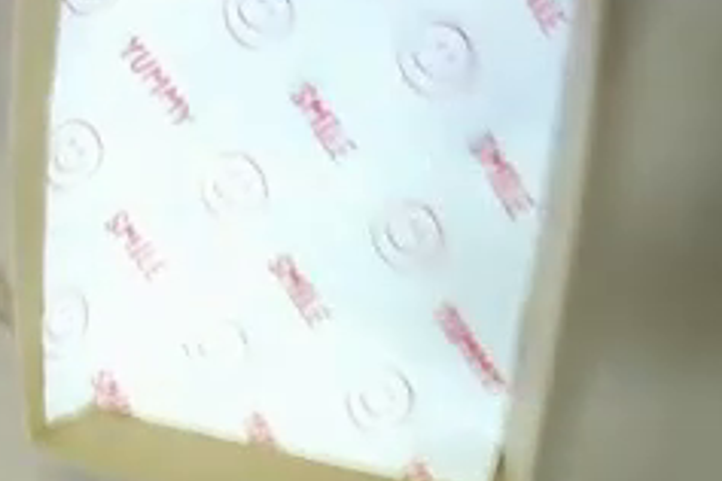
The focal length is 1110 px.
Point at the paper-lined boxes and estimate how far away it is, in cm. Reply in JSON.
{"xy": [297, 208], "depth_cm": 27.1}
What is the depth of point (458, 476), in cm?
29.0
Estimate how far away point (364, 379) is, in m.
0.285
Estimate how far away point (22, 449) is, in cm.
31.8
